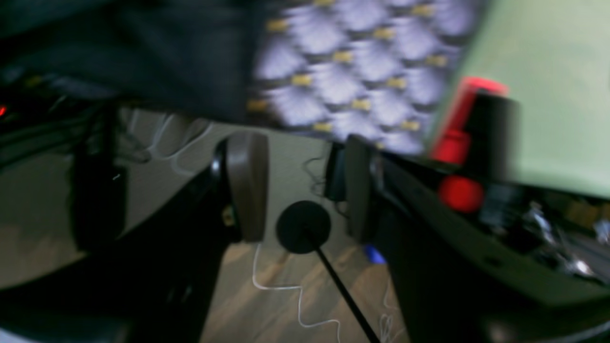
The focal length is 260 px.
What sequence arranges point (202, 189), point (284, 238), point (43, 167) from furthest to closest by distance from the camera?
point (284, 238) → point (43, 167) → point (202, 189)

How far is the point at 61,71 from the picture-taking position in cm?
11.0

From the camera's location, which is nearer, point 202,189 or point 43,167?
point 202,189

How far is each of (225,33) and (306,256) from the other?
3.341 feet

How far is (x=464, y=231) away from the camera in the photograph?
63mm

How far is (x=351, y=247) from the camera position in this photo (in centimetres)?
108.2

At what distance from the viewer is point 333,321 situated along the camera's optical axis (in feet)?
3.893

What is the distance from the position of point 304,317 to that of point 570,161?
3.714ft

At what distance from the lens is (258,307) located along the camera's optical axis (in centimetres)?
104.8

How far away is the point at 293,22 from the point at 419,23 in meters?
0.074

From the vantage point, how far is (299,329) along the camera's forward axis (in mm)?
1141

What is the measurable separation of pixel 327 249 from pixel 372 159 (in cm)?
101.7

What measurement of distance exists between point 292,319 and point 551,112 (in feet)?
3.820

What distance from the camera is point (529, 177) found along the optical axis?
219 mm

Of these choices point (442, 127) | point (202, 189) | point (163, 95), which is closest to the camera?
point (202, 189)

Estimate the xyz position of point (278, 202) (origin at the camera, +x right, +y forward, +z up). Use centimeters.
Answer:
(-9.8, 93.5, -10.9)

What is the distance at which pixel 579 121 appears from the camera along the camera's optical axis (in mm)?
218

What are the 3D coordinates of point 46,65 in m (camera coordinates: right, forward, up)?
(-0.108, 0.107, 0.045)

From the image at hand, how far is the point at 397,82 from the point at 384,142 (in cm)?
3.6

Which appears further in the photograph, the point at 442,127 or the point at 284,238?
the point at 284,238

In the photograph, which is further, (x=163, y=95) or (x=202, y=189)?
(x=163, y=95)

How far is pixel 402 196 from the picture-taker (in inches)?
2.99

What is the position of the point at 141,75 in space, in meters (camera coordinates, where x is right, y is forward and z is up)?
(-0.073, 0.116, 0.043)
